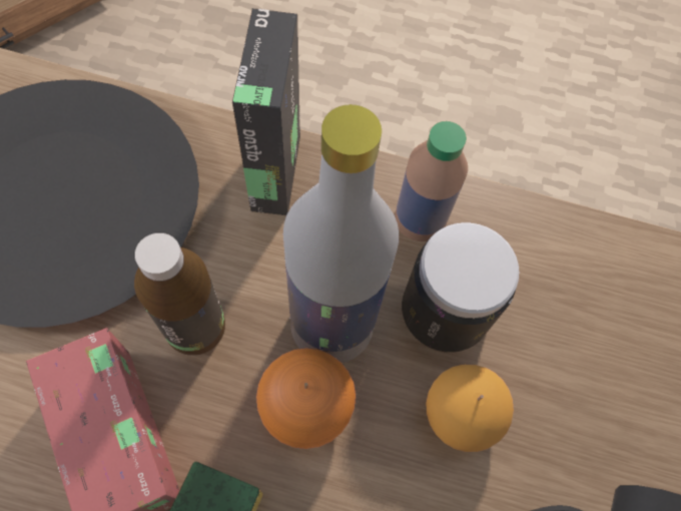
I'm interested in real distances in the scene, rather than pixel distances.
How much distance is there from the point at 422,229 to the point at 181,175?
239 millimetres

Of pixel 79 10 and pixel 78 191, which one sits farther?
pixel 79 10

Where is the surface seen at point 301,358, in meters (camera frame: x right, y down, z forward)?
(-0.030, 0.081, 0.512)

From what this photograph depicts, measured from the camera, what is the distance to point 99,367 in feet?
1.638

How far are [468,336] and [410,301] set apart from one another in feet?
0.187

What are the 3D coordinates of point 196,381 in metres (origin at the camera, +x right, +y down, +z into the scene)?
(-0.125, 0.110, 0.568)

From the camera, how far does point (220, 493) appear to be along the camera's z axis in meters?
0.493

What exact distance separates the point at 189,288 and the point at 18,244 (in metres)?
0.237

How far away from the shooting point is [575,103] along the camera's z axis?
1.905 metres

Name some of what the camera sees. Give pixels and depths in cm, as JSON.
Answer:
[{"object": "bottle", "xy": [341, 240], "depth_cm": 38.5}, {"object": "jar", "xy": [459, 287], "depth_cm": 50.3}, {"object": "box", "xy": [268, 109], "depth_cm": 48.8}]

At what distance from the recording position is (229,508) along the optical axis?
1.604 ft

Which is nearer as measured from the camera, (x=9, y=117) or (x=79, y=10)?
(x=9, y=117)

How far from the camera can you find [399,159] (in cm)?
67.3

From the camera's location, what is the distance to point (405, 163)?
67.1 centimetres

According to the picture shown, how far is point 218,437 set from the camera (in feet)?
1.803

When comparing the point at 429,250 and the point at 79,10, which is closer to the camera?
the point at 429,250

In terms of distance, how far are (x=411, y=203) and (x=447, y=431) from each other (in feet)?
0.656

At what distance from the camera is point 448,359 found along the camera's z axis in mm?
586
